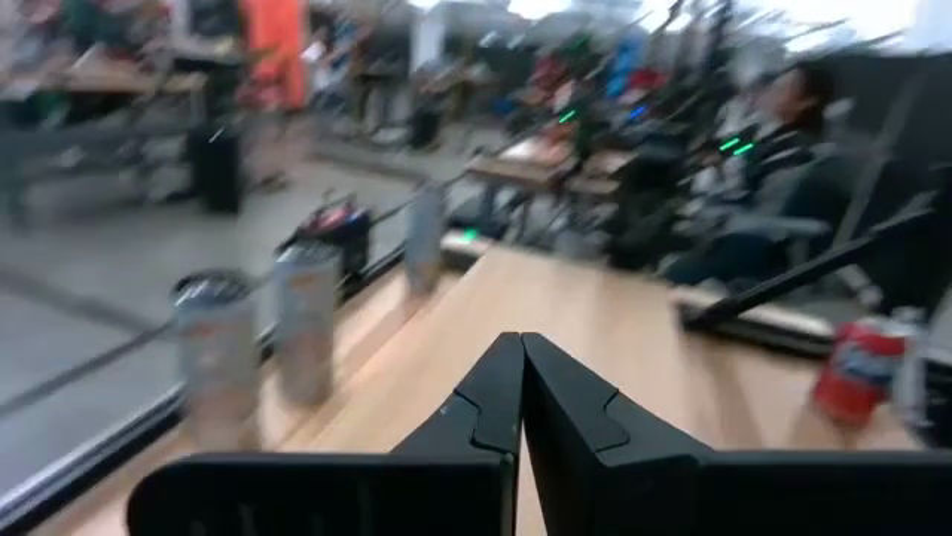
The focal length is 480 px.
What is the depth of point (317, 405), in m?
0.48
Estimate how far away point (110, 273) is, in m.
2.40
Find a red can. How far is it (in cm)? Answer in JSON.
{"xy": [851, 389], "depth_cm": 55.3}
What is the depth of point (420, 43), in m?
5.15
